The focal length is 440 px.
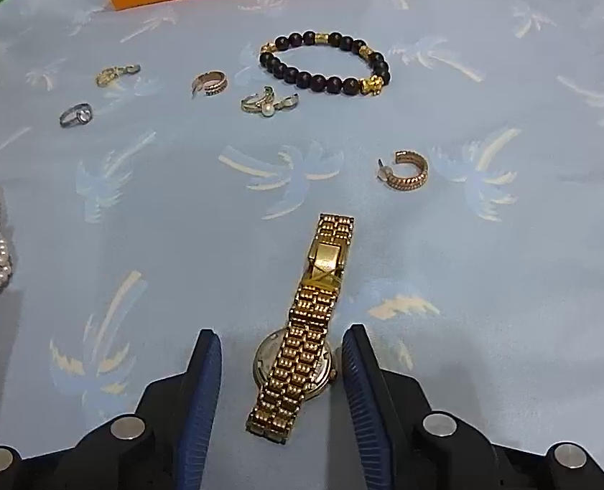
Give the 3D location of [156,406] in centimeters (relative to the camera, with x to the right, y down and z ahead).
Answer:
(-3.1, 3.5, 8.8)

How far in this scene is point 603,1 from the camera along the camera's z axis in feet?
0.793

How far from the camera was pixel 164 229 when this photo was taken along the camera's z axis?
0.545 ft

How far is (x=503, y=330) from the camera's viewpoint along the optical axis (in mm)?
126

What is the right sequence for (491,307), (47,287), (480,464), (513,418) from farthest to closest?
1. (47,287)
2. (491,307)
3. (513,418)
4. (480,464)

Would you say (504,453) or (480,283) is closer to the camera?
(504,453)

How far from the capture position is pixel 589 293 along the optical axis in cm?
12.8

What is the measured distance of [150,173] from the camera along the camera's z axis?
18.7 cm

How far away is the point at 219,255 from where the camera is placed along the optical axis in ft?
0.511

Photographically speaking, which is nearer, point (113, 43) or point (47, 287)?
point (47, 287)

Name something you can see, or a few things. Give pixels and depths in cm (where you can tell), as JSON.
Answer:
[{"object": "gold watch", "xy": [311, 318], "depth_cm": 13.1}, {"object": "gold hoop earring", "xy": [403, 170]}, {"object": "black bead bracelet", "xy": [324, 61]}]

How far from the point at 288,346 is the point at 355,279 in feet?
0.106

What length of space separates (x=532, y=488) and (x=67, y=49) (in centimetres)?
37.6

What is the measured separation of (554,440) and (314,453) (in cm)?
6.9

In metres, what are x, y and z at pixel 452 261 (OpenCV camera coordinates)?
(0.050, 0.006, 0.143)

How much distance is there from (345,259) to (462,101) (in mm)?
105

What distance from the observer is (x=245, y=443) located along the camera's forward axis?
0.116 meters

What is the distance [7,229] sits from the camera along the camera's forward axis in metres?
0.178
